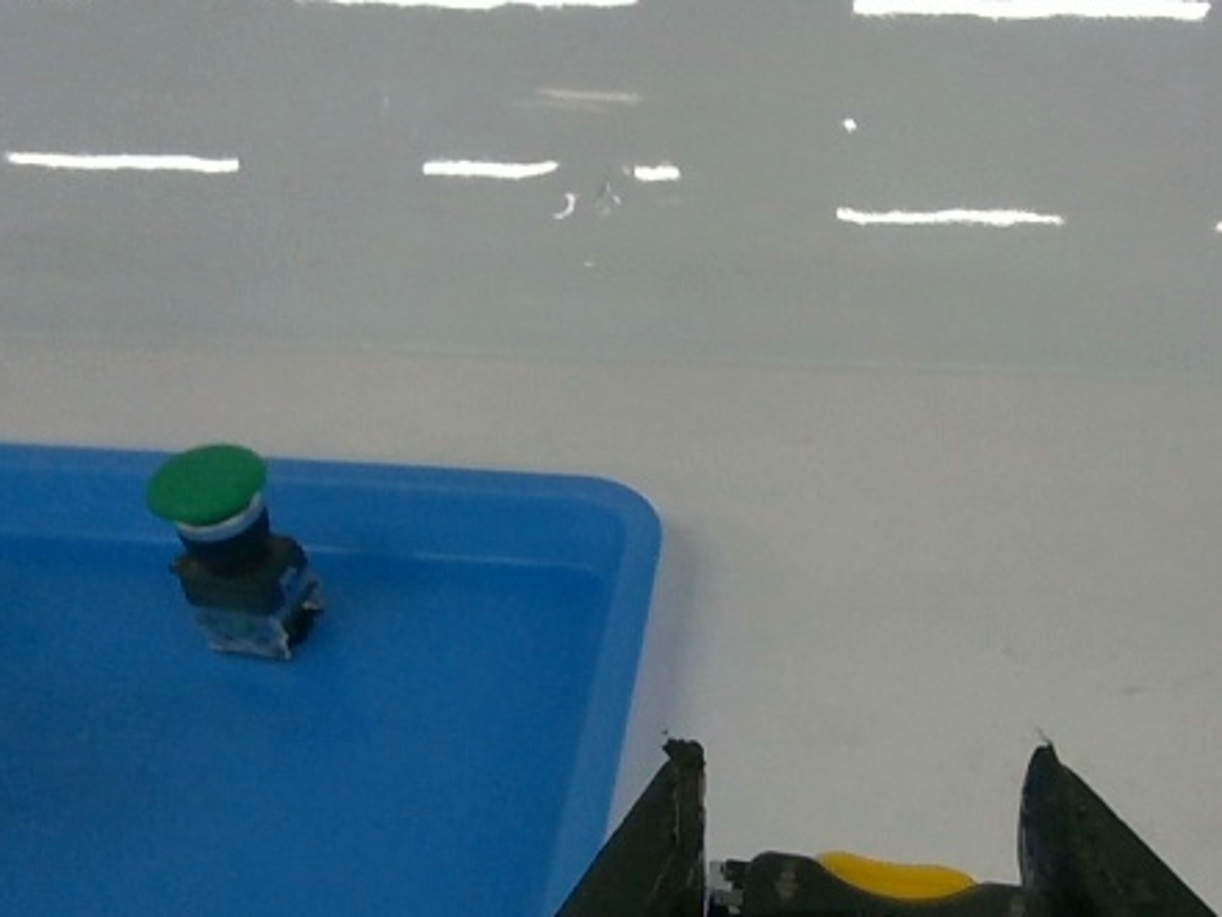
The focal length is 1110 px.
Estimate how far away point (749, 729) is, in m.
0.397
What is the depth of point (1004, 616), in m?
0.444
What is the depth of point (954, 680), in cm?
41.8
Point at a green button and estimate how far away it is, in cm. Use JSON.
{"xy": [206, 483], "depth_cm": 37.1}
